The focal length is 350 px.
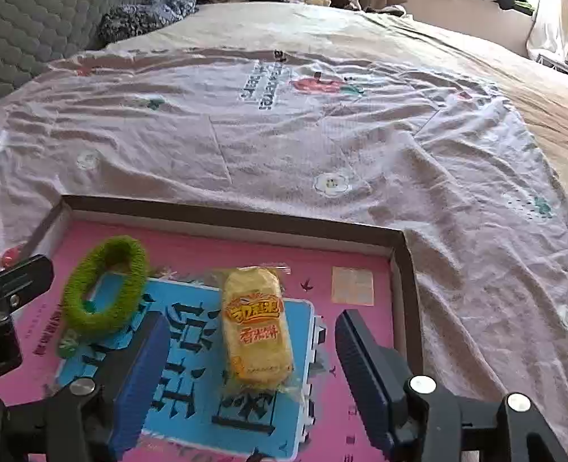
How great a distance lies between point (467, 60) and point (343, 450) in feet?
3.243

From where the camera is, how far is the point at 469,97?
1.750 feet

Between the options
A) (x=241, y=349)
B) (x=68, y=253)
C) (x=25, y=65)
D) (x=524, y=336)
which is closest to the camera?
(x=241, y=349)

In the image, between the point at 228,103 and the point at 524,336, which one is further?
the point at 228,103

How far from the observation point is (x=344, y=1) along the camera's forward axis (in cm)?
161.4

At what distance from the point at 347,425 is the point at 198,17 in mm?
1229

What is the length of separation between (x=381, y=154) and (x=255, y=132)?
146mm

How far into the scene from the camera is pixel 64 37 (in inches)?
27.98

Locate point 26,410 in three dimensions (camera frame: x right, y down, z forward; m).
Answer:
(-0.063, 0.046, 0.060)

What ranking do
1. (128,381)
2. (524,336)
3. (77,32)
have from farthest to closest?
(77,32) → (524,336) → (128,381)

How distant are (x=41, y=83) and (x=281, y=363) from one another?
0.697 m

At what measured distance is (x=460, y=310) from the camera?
245mm

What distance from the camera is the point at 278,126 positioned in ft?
1.310

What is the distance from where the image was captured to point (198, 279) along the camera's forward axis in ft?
0.844

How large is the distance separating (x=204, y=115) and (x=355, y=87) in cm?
25.1

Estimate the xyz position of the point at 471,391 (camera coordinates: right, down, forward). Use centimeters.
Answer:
(13.3, 11.1, 19.9)

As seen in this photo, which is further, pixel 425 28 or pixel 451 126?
pixel 425 28

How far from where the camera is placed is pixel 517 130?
45.6cm

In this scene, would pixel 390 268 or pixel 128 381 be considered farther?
pixel 390 268

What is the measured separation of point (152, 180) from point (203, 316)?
0.522 ft

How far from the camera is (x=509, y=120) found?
0.480 m

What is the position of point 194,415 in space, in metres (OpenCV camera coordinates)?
(-0.053, 0.114, 0.187)

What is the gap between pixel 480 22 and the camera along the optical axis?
6.293 ft
